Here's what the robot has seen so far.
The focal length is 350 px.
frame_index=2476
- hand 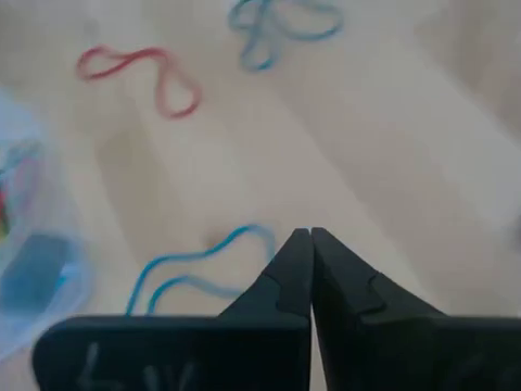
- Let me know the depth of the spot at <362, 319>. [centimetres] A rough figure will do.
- About 6 cm
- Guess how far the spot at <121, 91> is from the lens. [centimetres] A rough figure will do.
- About 29 cm
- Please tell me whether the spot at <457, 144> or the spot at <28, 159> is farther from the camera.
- The spot at <28, 159>
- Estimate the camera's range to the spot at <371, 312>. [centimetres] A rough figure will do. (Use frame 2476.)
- About 6 cm
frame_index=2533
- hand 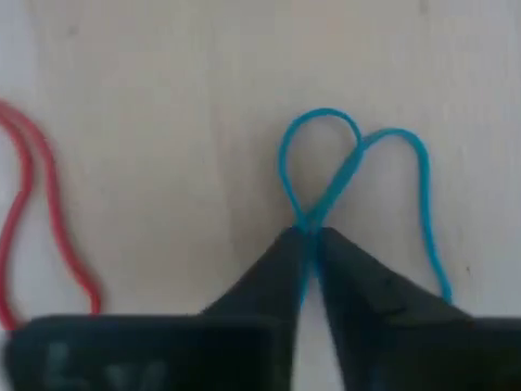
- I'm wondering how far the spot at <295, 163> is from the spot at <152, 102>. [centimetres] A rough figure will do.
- About 4 cm
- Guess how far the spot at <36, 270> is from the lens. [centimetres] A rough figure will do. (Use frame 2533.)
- About 10 cm
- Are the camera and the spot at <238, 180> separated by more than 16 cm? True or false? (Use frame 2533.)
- False
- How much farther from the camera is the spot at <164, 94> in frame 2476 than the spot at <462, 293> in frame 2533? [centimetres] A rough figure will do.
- 18 cm
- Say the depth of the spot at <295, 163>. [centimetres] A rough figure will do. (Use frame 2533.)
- About 9 cm
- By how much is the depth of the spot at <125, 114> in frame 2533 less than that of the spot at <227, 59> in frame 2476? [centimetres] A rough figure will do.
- 18 cm
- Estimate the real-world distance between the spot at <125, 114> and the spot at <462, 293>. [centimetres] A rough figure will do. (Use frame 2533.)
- About 10 cm
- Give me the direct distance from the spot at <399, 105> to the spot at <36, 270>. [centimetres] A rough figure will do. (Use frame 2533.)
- About 10 cm
